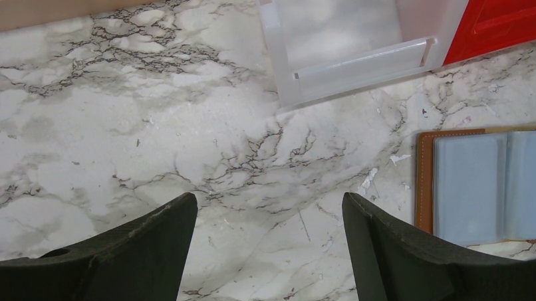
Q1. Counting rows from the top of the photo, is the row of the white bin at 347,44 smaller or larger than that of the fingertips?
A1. smaller

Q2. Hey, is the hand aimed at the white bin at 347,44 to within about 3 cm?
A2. no

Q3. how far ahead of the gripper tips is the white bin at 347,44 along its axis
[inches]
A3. 5.4

